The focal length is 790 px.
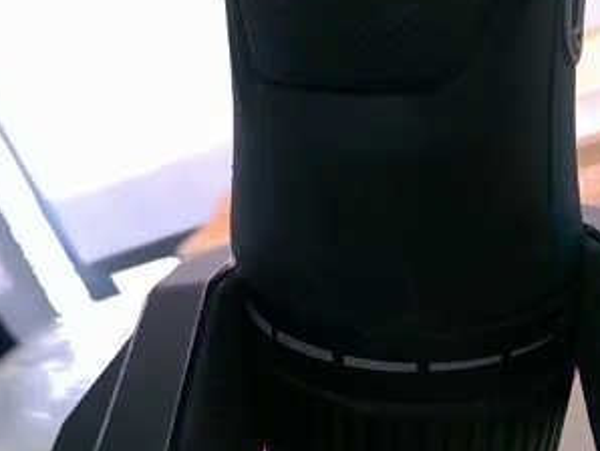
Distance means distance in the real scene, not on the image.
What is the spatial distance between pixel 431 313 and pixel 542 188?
0.050 feet

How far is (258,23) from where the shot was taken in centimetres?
6.9

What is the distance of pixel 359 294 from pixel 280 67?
0.86 inches

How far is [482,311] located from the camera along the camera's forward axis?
7.3 cm

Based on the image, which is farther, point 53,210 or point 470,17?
point 53,210

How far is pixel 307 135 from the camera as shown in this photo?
70mm

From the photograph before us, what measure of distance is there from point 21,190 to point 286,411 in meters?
1.133

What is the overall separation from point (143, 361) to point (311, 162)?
0.023 metres

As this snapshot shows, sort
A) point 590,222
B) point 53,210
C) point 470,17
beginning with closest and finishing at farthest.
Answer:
1. point 470,17
2. point 590,222
3. point 53,210

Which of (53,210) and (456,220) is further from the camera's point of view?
(53,210)

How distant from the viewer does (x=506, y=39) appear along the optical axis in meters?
0.064

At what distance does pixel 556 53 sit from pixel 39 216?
45.40 inches

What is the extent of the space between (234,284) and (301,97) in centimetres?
2.3

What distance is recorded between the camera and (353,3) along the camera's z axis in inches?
2.54

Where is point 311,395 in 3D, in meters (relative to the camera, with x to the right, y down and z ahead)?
(0.001, 0.017, 0.079)

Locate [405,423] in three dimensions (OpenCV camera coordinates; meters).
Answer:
(0.010, 0.020, 0.077)

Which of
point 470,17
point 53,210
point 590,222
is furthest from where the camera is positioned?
point 53,210

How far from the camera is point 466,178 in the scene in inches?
2.67

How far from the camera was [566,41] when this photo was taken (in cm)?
6.7

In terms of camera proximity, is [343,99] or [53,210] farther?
[53,210]

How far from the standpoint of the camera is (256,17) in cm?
6.9

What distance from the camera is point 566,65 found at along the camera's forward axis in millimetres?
68

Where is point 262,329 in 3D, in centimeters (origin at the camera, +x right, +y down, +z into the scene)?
(-0.4, 1.1, 8.1)
